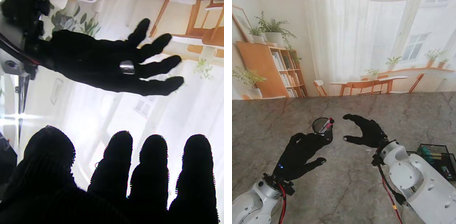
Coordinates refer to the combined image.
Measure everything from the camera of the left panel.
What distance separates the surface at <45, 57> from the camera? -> Estimated at 290 millimetres.
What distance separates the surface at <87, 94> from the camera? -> Estimated at 1024 millimetres.
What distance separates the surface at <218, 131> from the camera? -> Estimated at 500 millimetres.
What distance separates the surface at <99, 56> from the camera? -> Estimated at 287 millimetres.
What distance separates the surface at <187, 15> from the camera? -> Estimated at 649 millimetres.
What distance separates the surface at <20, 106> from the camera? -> Estimated at 1507 millimetres.
